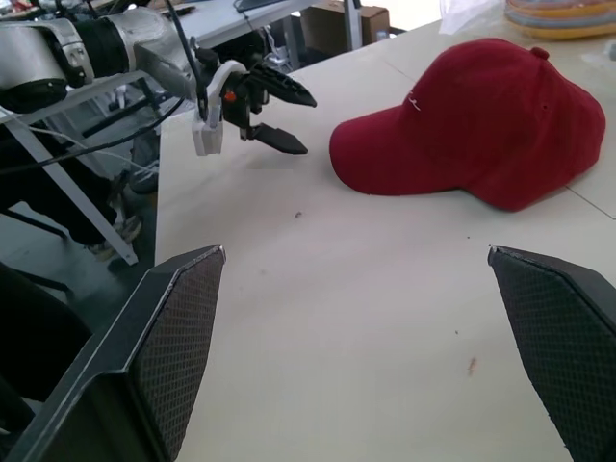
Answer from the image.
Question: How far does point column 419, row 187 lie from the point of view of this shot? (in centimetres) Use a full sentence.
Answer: The camera is separated from point column 419, row 187 by 37.4 centimetres.

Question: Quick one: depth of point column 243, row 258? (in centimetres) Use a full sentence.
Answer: In this image, the depth of point column 243, row 258 is roughly 37.4 centimetres.

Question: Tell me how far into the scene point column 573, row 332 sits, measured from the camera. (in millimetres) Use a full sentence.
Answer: Along the camera's viewing axis, point column 573, row 332 is 70 millimetres out.

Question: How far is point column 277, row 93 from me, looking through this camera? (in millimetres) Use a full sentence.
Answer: From where the picture was taken, point column 277, row 93 is about 412 millimetres away.

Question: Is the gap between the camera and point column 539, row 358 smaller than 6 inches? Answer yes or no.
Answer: yes

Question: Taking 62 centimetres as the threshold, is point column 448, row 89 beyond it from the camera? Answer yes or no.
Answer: no

